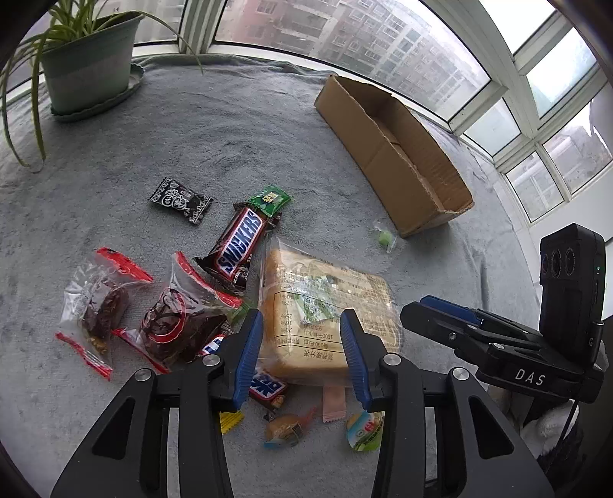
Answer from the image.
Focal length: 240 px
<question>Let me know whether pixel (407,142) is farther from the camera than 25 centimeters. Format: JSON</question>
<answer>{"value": true}</answer>
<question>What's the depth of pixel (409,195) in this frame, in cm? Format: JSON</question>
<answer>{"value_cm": 24.0}</answer>
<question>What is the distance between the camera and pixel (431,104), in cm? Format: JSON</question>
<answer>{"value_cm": 58.9}</answer>
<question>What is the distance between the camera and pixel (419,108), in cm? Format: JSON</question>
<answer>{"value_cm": 58.4}</answer>
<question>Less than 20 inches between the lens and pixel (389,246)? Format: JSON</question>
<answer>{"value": true}</answer>
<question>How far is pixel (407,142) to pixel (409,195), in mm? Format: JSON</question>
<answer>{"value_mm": 207}</answer>
